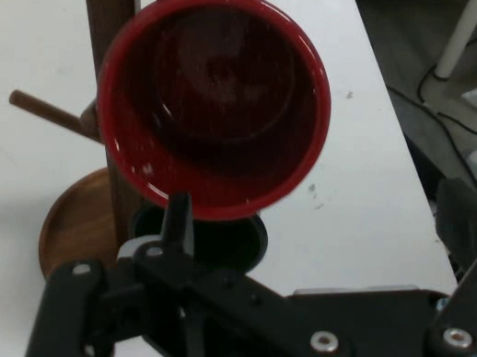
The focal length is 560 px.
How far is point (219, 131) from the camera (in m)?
0.317
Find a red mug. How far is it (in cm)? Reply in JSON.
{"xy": [214, 103], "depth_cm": 31.3}
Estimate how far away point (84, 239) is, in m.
0.429
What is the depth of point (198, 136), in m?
0.317
